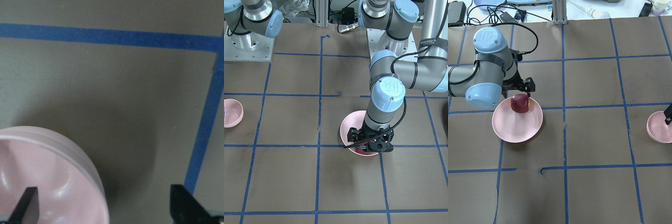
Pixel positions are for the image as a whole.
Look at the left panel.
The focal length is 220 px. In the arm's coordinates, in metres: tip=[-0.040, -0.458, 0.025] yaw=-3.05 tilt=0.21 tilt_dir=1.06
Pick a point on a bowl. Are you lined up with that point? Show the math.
Bowl: pixel (6, 172)
Spot straight below the gripper: (102, 190)
Gap right in the image ≈ -0.090 m
Gap up in the image ≈ -0.006 m (measured parallel to the ground, though from here the point appears above the landing spot)
Image right, in the arm's axes = (cos(yaw), sin(yaw)) = (cos(-3.05), sin(-3.05)) = (-0.996, -0.091)
Image up, in the arm's axes = (-sin(yaw), cos(yaw)) = (0.091, -0.996)
Move = gap right × image right + gap up × image up = -0.090 × (-0.996, -0.091) + (-0.006) × (0.091, -0.996) = (0.089, 0.014) m
Goal = tip + move = (-0.040, -0.458) + (0.089, 0.014) = (0.049, -0.444) m
Distance to move = √(0.089² + 0.014²) = 0.090 m
Lined up (within 0.02 m)? 0.090 ≥ 0.02, so no
